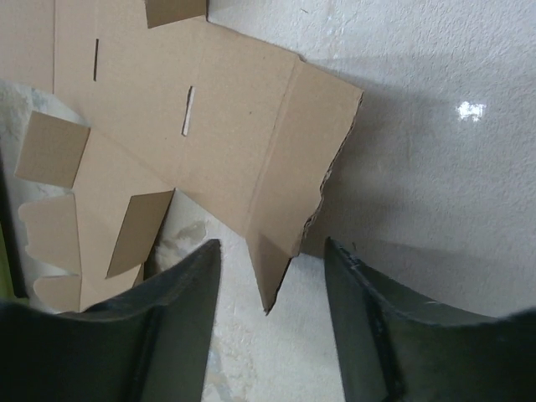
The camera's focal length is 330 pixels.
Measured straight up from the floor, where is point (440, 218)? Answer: 0.0 cm.
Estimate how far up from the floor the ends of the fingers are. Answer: 2.2 cm.
